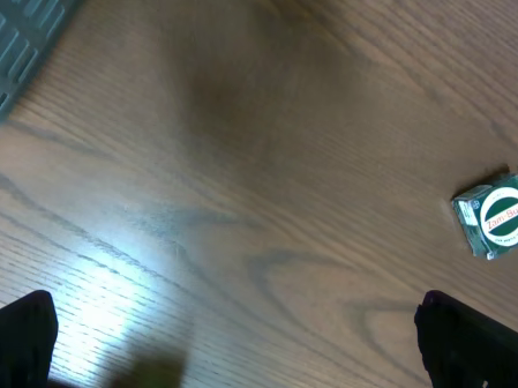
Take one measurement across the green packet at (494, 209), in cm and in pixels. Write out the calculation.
Actual span ≈ 6.7 cm
Opposite edges: (484, 185), (511, 249)
Span in pixels = sqrt((511 - 484)^2 + (249 - 185)^2) = 69 px
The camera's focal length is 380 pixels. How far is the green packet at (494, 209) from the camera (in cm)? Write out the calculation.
Distance from the camera = focal length * actual span / span in pixels = 380 * 6.7 / 69 = 36.9 cm
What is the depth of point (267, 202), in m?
0.342
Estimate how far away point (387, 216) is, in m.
0.360
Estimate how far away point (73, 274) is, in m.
0.318
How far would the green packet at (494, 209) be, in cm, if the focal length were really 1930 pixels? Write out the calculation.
Distance from the camera = focal length * actual span / span in pixels = 1930 * 6.7 / 69 = 187.4 cm
